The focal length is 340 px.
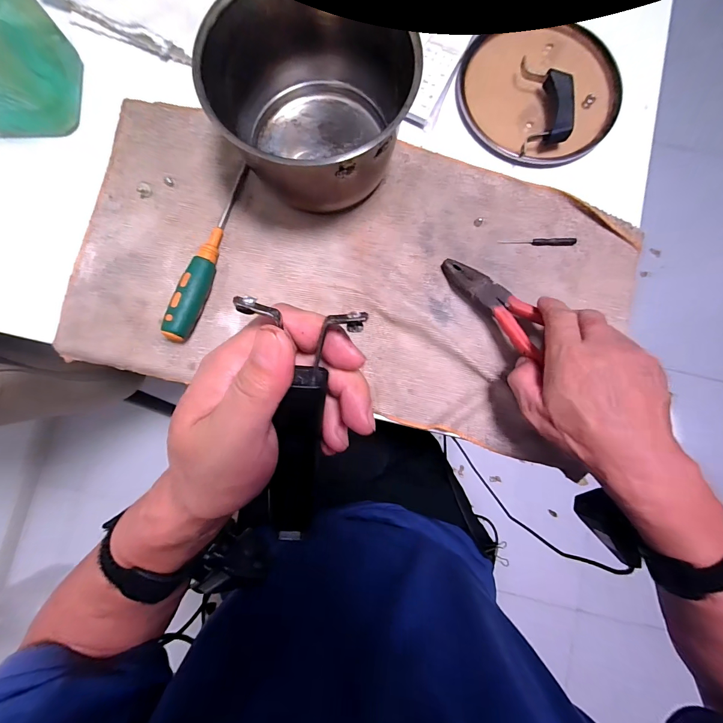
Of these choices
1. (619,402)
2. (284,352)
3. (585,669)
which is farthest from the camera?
(585,669)

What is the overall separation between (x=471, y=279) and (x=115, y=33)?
49.1 cm

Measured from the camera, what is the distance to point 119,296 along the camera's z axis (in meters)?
0.35

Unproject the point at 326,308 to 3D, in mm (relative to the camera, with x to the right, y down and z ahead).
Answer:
(-36, -55, 361)

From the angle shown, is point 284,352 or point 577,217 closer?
point 284,352

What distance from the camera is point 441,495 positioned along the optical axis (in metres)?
0.53

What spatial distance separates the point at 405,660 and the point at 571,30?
0.63 meters

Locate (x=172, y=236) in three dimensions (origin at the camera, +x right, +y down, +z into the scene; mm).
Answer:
(-202, -133, 365)

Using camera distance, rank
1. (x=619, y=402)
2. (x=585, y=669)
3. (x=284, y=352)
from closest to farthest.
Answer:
(x=284, y=352) → (x=619, y=402) → (x=585, y=669)

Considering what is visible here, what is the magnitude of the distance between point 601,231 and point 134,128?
1.711ft

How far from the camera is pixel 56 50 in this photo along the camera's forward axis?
0.35 meters

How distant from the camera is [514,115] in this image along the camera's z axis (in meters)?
0.39

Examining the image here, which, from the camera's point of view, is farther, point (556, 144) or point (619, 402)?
point (556, 144)

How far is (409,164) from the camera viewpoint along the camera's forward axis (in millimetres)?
379

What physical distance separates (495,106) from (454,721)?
0.54 m

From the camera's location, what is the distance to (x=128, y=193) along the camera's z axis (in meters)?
0.37

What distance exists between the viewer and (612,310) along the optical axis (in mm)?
359

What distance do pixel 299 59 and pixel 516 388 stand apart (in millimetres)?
382

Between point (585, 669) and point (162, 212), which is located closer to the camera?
point (162, 212)

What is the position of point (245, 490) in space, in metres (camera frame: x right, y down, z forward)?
(-0.058, 0.064, 0.171)

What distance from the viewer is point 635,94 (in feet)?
1.27

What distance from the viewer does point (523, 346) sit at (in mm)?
319

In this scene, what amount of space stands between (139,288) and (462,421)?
358 millimetres
